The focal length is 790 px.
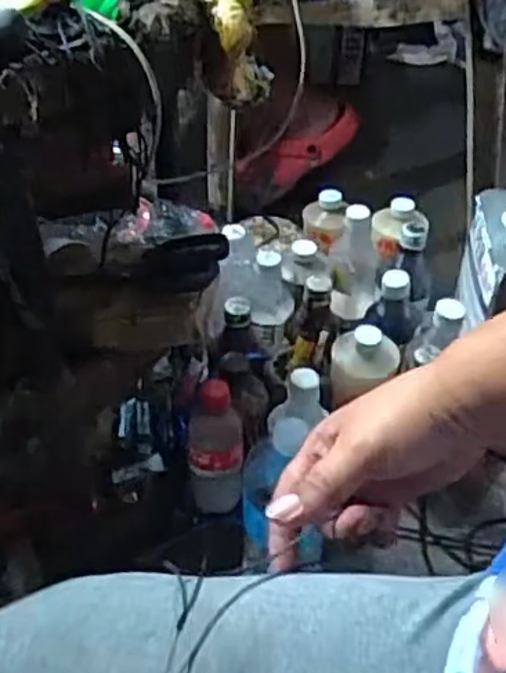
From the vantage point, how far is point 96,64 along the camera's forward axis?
49.5 centimetres

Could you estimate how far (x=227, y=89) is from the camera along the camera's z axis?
0.62 metres

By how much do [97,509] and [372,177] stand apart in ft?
2.47

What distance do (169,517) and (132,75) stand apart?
1.673 feet

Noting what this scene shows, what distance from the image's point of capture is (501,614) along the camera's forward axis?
9.96 inches

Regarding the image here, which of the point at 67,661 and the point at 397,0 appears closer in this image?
the point at 67,661

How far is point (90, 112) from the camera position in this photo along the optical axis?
508mm

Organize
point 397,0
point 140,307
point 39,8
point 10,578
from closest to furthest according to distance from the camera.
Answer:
point 39,8 → point 140,307 → point 10,578 → point 397,0

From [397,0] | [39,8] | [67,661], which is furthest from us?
[397,0]

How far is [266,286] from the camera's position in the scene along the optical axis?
0.95 m

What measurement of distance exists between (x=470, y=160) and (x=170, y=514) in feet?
2.76

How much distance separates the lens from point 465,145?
1.36m

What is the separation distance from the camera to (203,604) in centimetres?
36.6

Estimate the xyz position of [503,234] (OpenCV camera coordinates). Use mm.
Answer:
(274, -114, 899)

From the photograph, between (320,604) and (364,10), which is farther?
(364,10)

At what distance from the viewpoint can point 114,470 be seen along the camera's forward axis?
0.85 metres

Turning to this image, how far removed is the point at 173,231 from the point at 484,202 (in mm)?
379

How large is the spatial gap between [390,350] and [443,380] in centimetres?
48.6

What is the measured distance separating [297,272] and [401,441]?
58.9 cm

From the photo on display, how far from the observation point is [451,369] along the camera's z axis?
41.0cm

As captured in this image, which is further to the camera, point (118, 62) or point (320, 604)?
point (118, 62)

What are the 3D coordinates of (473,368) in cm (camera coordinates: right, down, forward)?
(10.7, 1.5, 40.5)

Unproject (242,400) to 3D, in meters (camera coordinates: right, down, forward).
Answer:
(-0.012, 0.065, 0.837)
